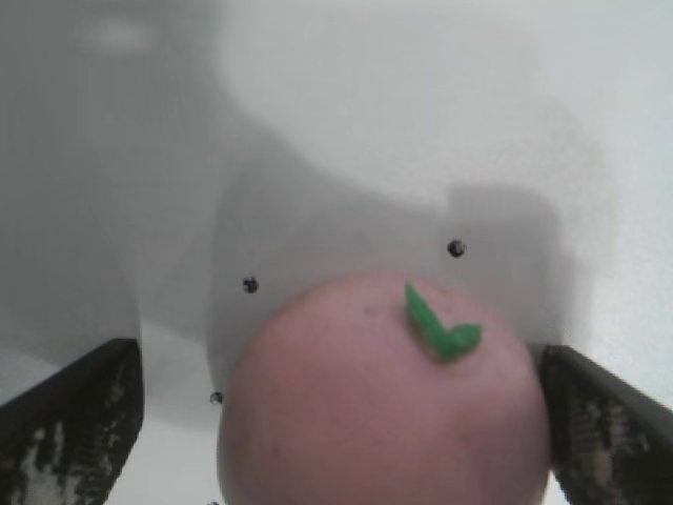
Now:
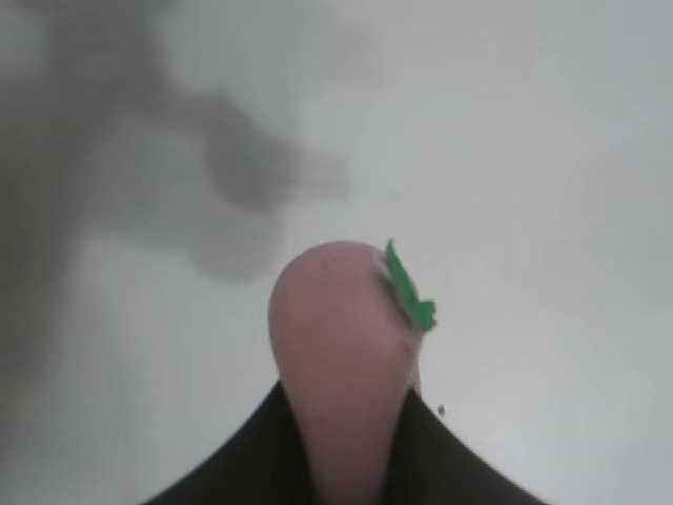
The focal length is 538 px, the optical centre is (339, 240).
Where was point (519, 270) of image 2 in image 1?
out of view
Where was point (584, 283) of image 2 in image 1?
out of view
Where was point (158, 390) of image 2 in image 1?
out of view
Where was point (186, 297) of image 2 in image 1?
out of view
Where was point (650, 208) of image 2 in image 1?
out of view
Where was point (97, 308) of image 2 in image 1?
out of view
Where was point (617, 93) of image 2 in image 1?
out of view
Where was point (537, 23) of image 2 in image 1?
out of view
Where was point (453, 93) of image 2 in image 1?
out of view
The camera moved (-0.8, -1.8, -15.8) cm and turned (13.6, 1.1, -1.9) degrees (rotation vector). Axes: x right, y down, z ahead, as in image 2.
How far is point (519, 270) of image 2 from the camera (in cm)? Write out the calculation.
Match in image 1: out of view, so can't triangulate
Depth ≈ 28.3 cm
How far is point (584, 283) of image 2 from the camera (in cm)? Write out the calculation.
Match in image 1: out of view, so can't triangulate
Depth ≈ 28.4 cm
